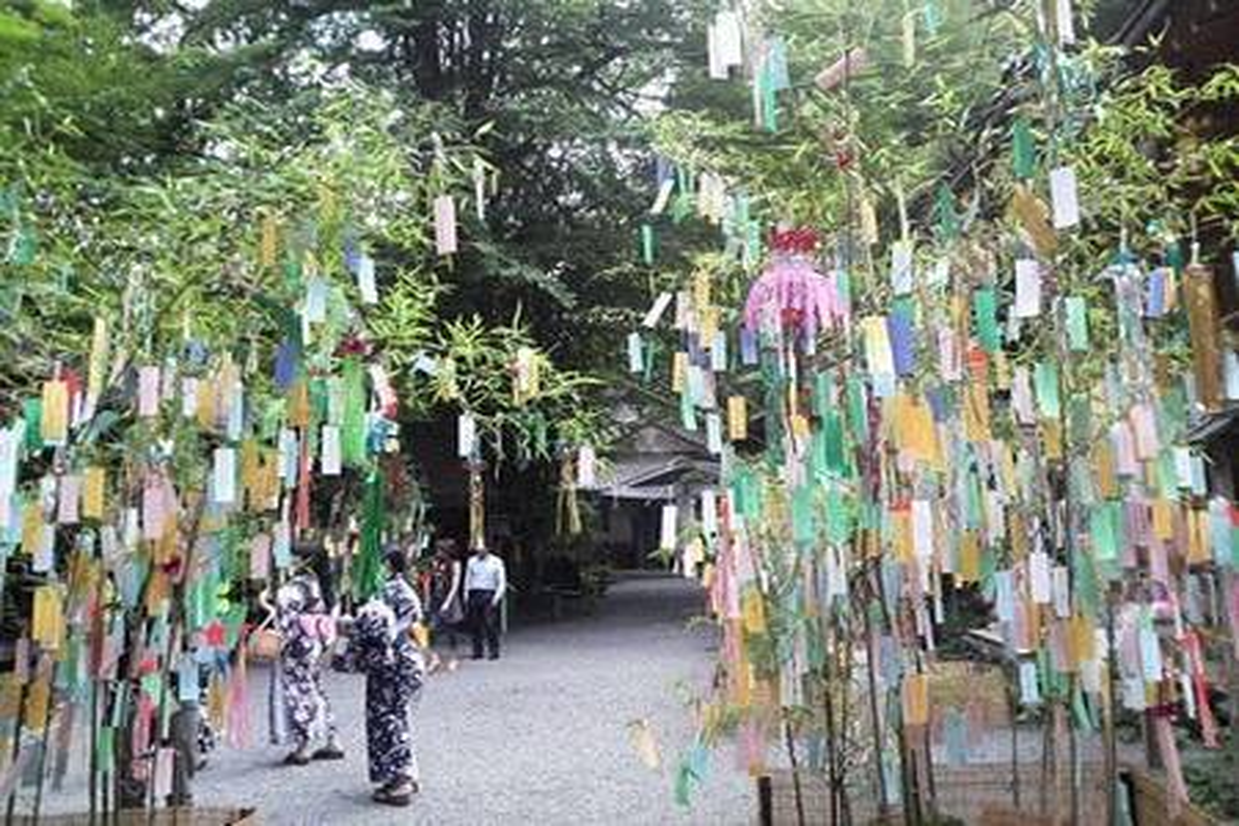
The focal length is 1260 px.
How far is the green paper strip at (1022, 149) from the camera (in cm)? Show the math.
Edges: (1023, 120), (1023, 180)
Actual span: about 17.1 cm
Apparent span = 180 - 120 = 60 px
Distance from the camera = focal length * actual span / apparent span = 1260 * 17.1 / 60 = 359.1 cm
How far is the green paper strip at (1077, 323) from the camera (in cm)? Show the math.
Edges: (1074, 295), (1077, 350)
Actual span: about 16.0 cm
Apparent span = sqrt((1077 - 1074)^2 + (350 - 295)^2) = 55 px
Distance from the camera = focal length * actual span / apparent span = 1260 * 16.0 / 55 = 366.5 cm
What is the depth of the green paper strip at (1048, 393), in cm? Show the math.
Edges: (1043, 360), (1050, 418)
Actual span: about 17.2 cm
Apparent span = sqrt((1050 - 1043)^2 + (418 - 360)^2) = 58 px
Distance from the camera = focal length * actual span / apparent span = 1260 * 17.2 / 58 = 373.7 cm
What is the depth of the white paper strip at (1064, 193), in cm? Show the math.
Edges: (1060, 166), (1067, 228)
Actual span: about 16.3 cm
Apparent span = sqrt((1067 - 1060)^2 + (228 - 166)^2) = 62 px
Distance from the camera = focal length * actual span / apparent span = 1260 * 16.3 / 62 = 331.3 cm
